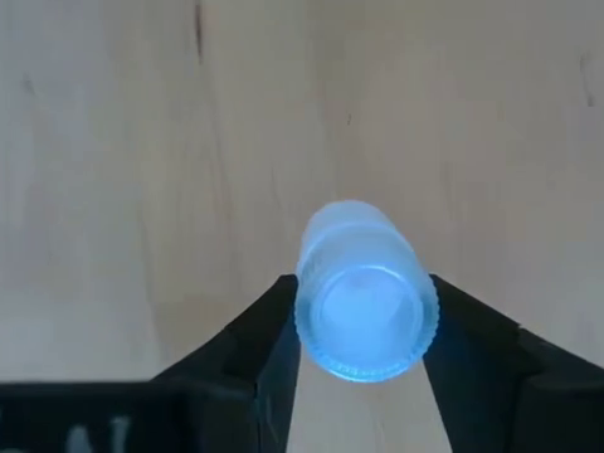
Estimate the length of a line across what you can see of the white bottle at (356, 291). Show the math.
Physical size: about 2.9 cm
Edge pixels: (297, 291), (434, 291)
Size in the image = 434 - 297 = 137 px
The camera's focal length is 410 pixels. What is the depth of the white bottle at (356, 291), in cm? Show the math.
Distance from the camera = focal length * physical size / size in the image = 410 * 2.9 / 137 = 8.7 cm
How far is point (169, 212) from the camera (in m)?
0.197
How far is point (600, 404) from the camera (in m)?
0.045
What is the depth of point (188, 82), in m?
0.195
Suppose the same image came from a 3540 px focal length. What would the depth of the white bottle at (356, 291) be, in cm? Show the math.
Distance from the camera = focal length * physical size / size in the image = 3540 * 2.9 / 137 = 74.9 cm
